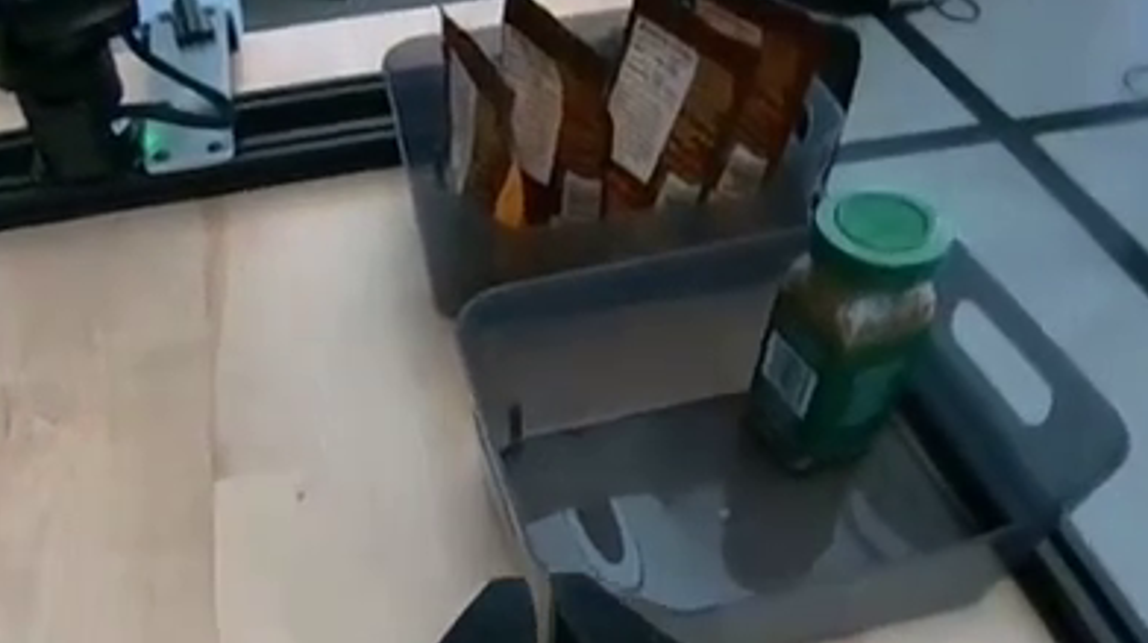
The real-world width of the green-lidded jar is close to 5.3 centimeters.
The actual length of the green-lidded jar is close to 11.3 centimeters.
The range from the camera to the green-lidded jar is 33.1 centimeters.
